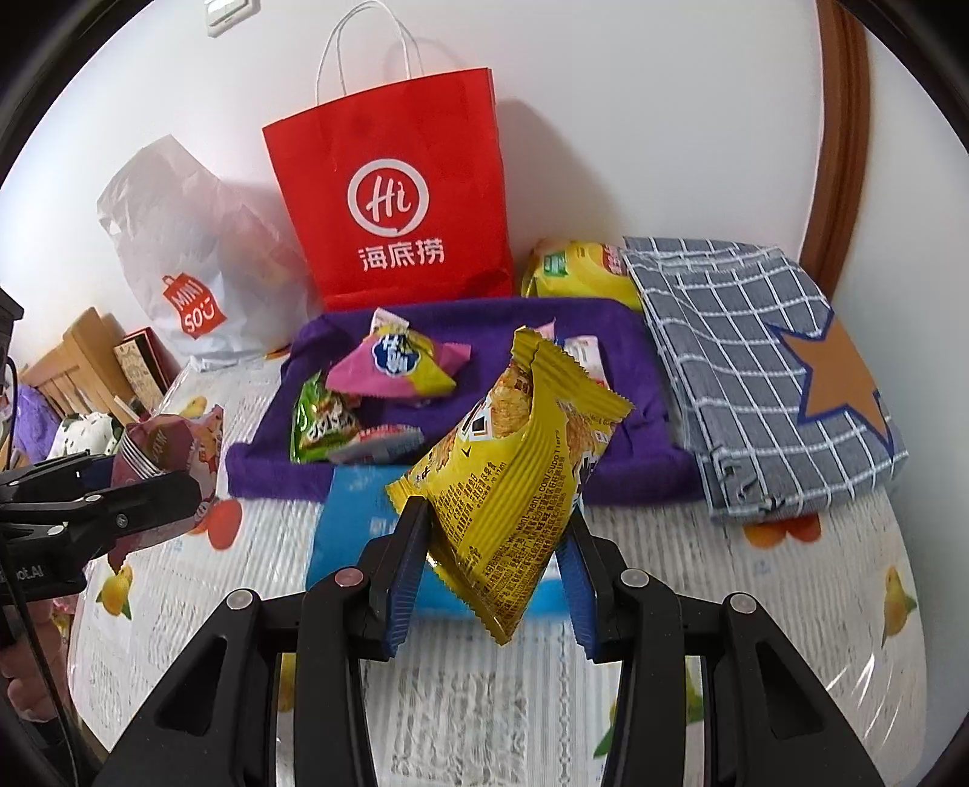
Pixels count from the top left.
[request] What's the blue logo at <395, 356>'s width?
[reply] Around 32 millimeters, I'd say.
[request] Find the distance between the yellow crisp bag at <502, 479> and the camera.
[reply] 88 millimeters from the camera.
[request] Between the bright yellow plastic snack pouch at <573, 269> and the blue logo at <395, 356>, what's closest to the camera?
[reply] Going with the blue logo.
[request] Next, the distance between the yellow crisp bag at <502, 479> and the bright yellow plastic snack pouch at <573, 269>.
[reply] It comes to 358 millimeters.
